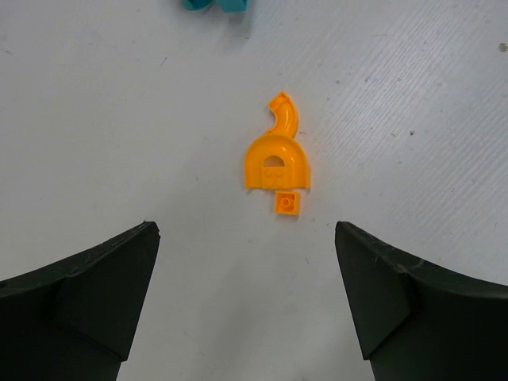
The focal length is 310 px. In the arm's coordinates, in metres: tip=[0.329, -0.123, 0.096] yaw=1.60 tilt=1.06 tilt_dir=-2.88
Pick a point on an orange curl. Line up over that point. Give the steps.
Orange curl: pixel (283, 115)
Spot straight below the gripper: (291, 230)
Gap right in the image: about 0.000 m
Gap up in the image: about 0.082 m
Image right, in the arm's axes = (cos(yaw), sin(yaw)) = (cos(1.60), sin(1.60)) = (-0.029, 1.000)
Image up, in the arm's axes = (-sin(yaw), cos(yaw)) = (-1.000, -0.029)
Move = gap right * image right + gap up * image up = 0.000 * (-0.029, 1.000) + 0.082 * (-1.000, -0.029) = (-0.082, -0.002) m
Goal = tip + move = (0.329, -0.123) + (-0.082, -0.002) = (0.247, -0.125) m
Distance to move = sqrt((-0.082)^2 + (-0.002)^2) = 0.082 m
Lined up already (within 0.02 m)? 0.082 >= 0.02, so no
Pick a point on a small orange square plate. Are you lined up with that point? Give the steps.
Small orange square plate: pixel (286, 203)
Spot straight below the gripper: (291, 230)
Gap right in the image: about 0.000 m
Gap up in the image: about 0.019 m
Image right, in the arm's axes = (cos(yaw), sin(yaw)) = (cos(1.60), sin(1.60)) = (-0.029, 1.000)
Image up, in the arm's axes = (-sin(yaw), cos(yaw)) = (-1.000, -0.029)
Move = gap right * image right + gap up * image up = 0.000 * (-0.029, 1.000) + 0.019 * (-1.000, -0.029) = (-0.019, -0.001) m
Goal = tip + move = (0.329, -0.123) + (-0.019, -0.001) = (0.310, -0.124) m
Distance to move = sqrt((-0.019)^2 + (-0.001)^2) = 0.019 m
Lined up (within 0.02 m)? 0.019 < 0.02, so yes
